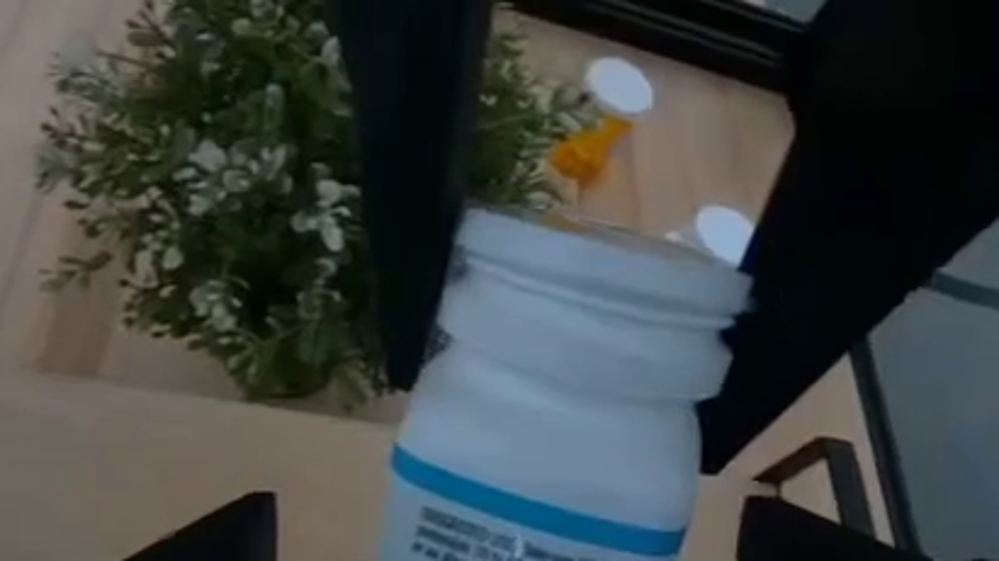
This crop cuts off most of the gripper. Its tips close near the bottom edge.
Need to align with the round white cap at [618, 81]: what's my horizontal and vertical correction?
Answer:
0.090 meters right and 0.075 meters up
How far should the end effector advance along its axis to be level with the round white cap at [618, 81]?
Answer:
0.421 meters
